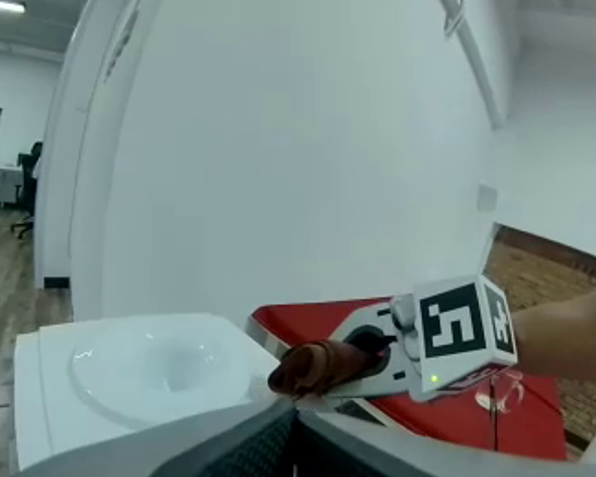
(1) Pick the nearer of the surface at x=65, y=206 and the surface at x=420, y=230.
Solution: It's the surface at x=420, y=230.
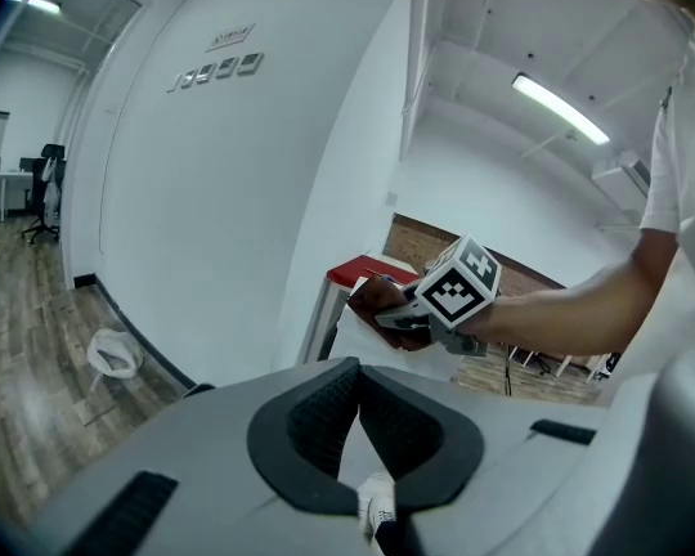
(2) Pick the nearer of the surface at x=510, y=314 and the surface at x=353, y=121.
Solution: It's the surface at x=510, y=314.
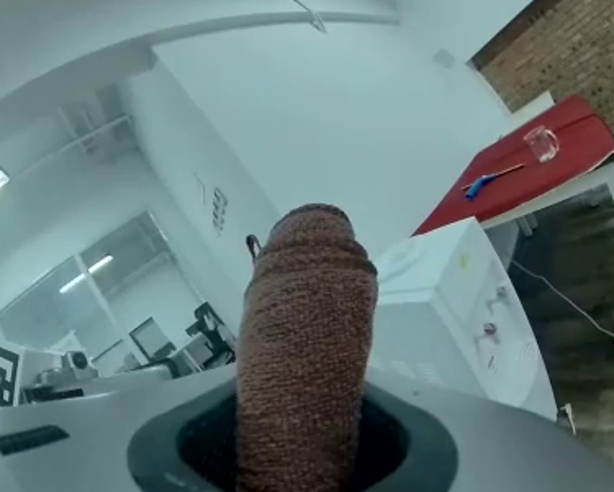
(3) Pick the nearer of the surface at x=465, y=258 and the surface at x=182, y=330.
Solution: It's the surface at x=465, y=258.
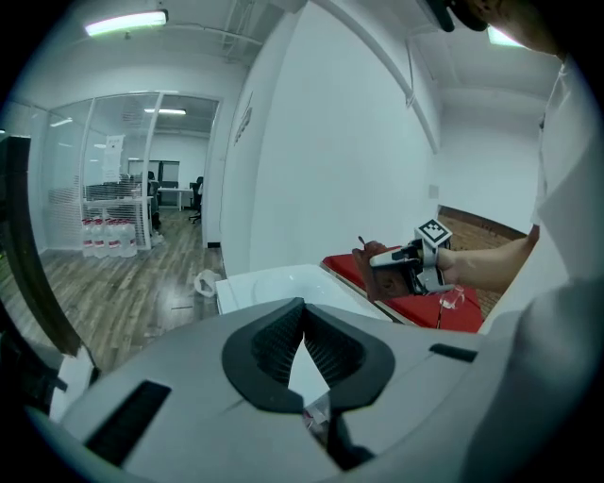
(4) Pick the nearer of the surface at x=187, y=309 and the surface at x=391, y=267.
Solution: It's the surface at x=391, y=267.
